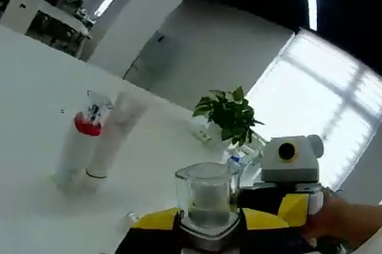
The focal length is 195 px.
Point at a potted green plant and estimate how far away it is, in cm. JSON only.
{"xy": [228, 114], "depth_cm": 104.0}
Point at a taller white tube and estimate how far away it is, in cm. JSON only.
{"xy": [113, 137], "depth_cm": 27.1}
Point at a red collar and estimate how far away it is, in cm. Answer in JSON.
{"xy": [88, 128], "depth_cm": 22.1}
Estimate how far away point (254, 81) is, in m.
2.539
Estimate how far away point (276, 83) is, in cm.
243.1
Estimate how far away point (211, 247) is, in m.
0.089
